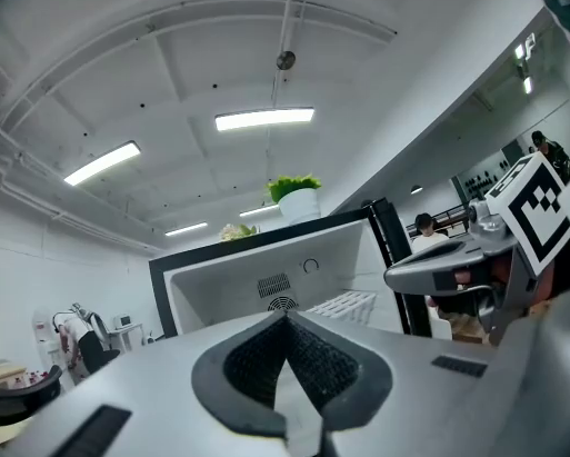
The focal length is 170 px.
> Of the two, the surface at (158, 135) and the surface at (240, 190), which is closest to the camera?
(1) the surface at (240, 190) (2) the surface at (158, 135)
(2) the surface at (158, 135)
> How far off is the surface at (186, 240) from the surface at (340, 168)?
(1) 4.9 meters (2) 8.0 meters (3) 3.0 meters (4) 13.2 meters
(1) 4.9 meters
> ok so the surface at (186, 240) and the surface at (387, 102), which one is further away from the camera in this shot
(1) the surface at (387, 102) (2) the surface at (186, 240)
(2) the surface at (186, 240)
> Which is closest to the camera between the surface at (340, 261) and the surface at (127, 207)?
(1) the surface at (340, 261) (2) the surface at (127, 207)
(1) the surface at (340, 261)
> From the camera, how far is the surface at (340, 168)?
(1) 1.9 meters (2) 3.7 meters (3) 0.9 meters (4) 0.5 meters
(2) 3.7 meters
